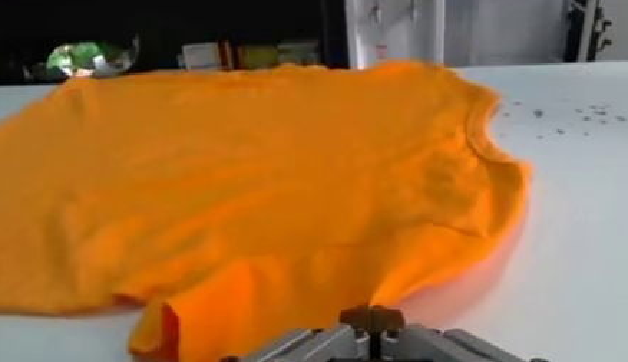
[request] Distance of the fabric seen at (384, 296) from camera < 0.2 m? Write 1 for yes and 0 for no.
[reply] 0
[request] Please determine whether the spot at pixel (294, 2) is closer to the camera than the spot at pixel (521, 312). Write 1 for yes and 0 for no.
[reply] 0
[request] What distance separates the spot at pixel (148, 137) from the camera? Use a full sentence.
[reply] The spot at pixel (148, 137) has a depth from the camera of 0.486 m.
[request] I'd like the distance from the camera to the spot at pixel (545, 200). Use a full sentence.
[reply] The camera is separated from the spot at pixel (545, 200) by 0.311 m.
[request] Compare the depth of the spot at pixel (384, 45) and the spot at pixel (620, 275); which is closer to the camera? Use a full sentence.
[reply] In the comparison between the spot at pixel (384, 45) and the spot at pixel (620, 275), the closer to the camera is the spot at pixel (620, 275).
